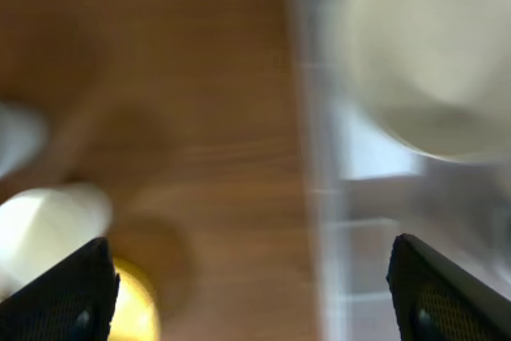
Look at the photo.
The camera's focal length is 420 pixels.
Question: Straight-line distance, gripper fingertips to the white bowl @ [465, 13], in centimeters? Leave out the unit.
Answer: 35.5

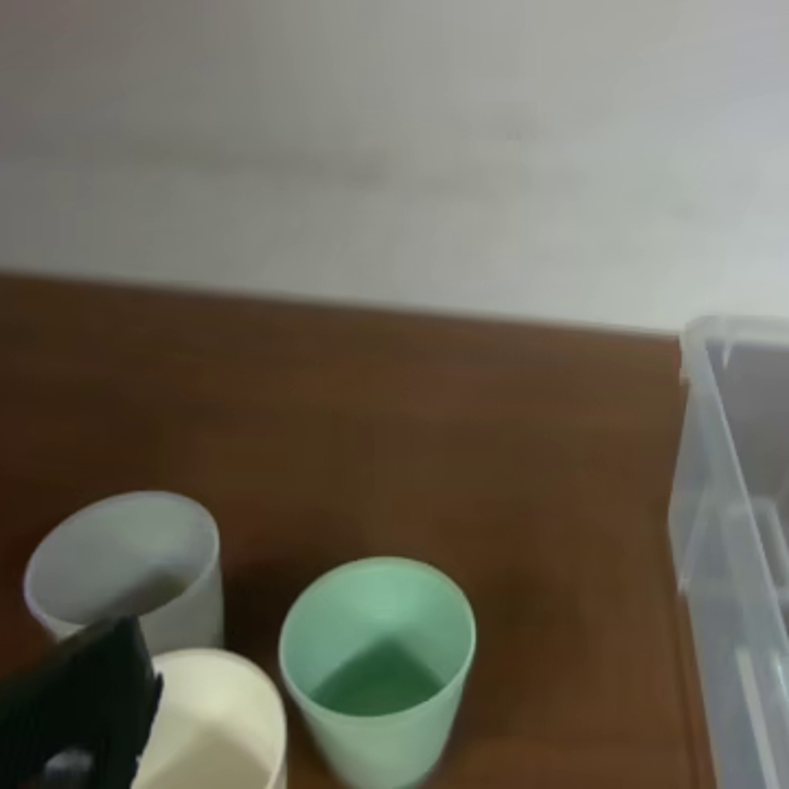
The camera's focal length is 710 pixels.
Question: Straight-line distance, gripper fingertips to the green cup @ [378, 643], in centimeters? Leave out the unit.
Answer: 26.9

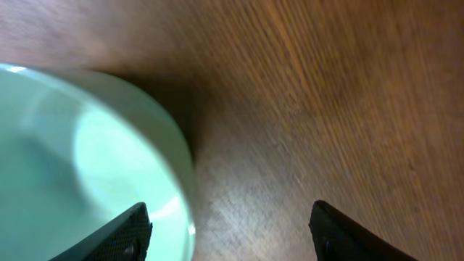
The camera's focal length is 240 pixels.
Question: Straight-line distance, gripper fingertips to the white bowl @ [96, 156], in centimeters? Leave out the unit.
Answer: 8.6

